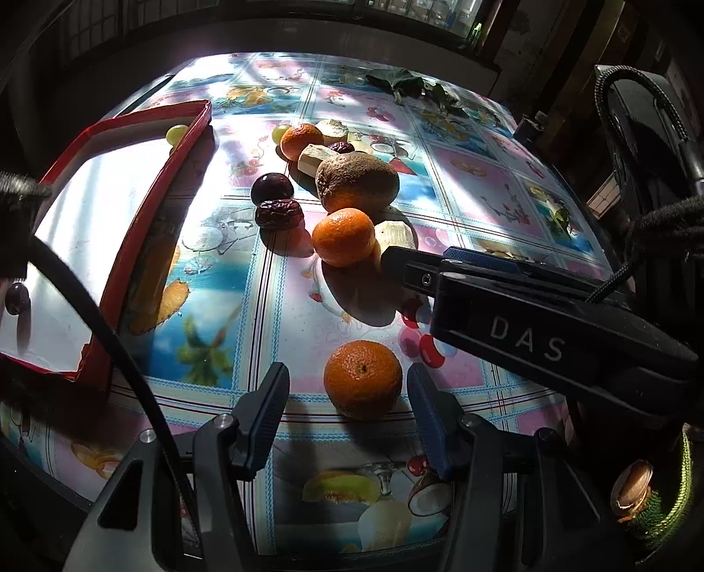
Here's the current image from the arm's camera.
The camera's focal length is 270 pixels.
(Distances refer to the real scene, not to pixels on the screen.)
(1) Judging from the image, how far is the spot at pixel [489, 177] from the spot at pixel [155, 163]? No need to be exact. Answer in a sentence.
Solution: The spot at pixel [155, 163] lies at a distance from the spot at pixel [489, 177] of about 37 centimetres.
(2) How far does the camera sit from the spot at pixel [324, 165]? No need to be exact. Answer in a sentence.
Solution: The distance from the camera to the spot at pixel [324, 165] is 16 centimetres.
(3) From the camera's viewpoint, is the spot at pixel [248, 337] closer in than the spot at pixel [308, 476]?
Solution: no
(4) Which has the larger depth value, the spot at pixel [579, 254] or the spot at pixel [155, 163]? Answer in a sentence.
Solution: Of the spot at pixel [579, 254] and the spot at pixel [155, 163], the one with the larger depth is the spot at pixel [579, 254].
